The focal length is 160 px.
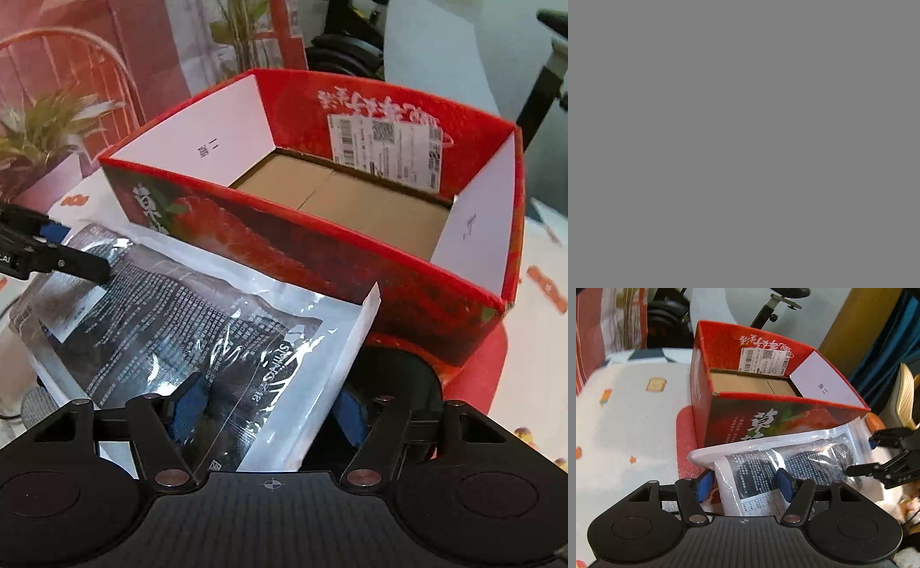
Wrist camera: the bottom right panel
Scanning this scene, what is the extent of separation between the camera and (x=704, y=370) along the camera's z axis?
15.7 centimetres

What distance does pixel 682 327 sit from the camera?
674 millimetres

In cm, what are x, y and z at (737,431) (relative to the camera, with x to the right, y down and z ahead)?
(-0.9, -0.2, 18.1)

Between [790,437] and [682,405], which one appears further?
[682,405]

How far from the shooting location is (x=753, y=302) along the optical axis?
0.852 meters

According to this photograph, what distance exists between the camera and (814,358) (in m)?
0.364

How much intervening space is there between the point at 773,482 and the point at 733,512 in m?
0.047

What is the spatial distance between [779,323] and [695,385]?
46.45 inches

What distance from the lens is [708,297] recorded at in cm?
63.2

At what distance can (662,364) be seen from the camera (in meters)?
0.333

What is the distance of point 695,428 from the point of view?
9.72 inches

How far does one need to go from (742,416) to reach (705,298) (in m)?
0.870

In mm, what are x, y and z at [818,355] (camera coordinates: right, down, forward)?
(192, -206, 357)

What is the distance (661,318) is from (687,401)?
698 millimetres

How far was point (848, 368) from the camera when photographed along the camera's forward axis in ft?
2.586

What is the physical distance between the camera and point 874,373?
68.0 centimetres

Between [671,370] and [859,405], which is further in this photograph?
[671,370]

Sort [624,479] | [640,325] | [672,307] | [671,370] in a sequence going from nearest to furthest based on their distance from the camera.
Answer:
[624,479] < [671,370] < [640,325] < [672,307]

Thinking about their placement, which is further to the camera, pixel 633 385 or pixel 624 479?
pixel 633 385

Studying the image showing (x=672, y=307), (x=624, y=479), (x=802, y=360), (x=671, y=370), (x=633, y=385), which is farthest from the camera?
(x=672, y=307)

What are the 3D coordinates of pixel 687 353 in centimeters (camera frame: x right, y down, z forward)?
(-16.0, -22.4, 39.3)

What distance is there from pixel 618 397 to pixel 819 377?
0.457 m

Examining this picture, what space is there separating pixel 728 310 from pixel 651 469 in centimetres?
100.5
